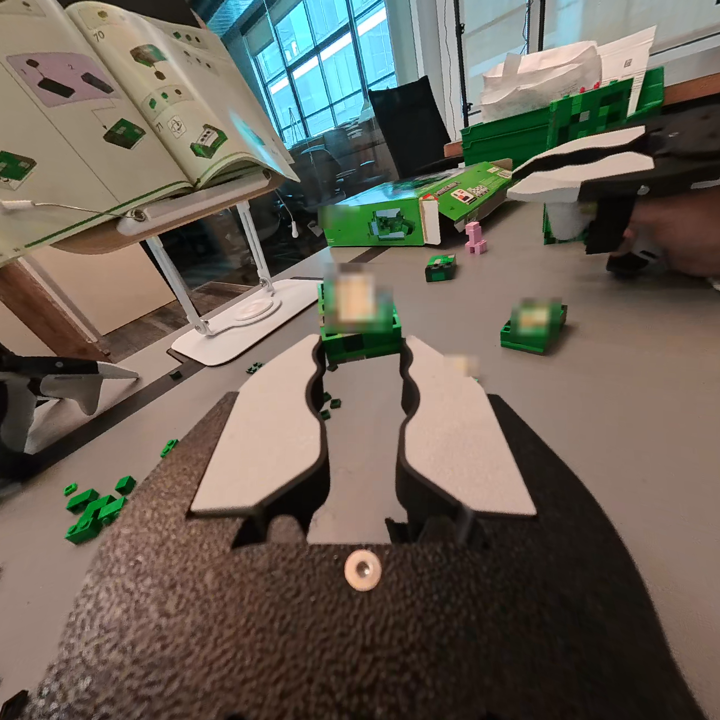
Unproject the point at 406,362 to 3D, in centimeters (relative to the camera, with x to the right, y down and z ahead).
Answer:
(1.7, 0.1, 11.3)

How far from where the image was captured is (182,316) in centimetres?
287.8

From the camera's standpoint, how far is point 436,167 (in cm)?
113.9

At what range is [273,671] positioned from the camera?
0.130ft

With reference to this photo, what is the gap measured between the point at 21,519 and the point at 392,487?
11.76 inches

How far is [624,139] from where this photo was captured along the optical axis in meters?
0.235

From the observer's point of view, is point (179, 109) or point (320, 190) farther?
point (320, 190)

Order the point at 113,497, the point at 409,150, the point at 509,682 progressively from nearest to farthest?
the point at 509,682, the point at 113,497, the point at 409,150

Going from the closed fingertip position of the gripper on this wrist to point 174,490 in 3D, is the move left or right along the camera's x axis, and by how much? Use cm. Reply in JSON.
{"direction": "left", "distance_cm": 4.1}

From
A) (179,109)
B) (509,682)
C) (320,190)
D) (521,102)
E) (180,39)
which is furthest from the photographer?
(320,190)

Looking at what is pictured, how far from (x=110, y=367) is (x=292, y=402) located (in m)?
0.381

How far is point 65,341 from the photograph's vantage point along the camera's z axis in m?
1.844

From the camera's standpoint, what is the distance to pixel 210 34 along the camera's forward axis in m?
0.401

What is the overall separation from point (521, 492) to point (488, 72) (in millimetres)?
793

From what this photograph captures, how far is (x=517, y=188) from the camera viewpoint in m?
0.258

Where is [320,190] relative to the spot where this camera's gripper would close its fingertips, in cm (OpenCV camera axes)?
(-45.4, -195.5, 335.2)

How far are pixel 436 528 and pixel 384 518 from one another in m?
0.118

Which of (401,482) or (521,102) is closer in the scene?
(401,482)

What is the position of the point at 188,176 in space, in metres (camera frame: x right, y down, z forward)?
(-0.192, -0.206, 0.339)

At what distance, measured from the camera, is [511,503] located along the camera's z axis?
0.064 m

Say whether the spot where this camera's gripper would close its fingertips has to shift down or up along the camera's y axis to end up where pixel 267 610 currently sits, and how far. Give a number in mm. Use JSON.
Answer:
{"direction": "down", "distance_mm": 46}

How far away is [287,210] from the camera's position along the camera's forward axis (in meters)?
3.148

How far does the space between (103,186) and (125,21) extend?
18.2 cm

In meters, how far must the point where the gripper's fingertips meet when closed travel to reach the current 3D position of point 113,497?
0.232

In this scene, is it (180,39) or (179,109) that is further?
(180,39)

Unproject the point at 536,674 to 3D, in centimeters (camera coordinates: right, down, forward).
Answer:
(2.3, 4.1, 4.0)

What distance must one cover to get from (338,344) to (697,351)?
9.44 inches
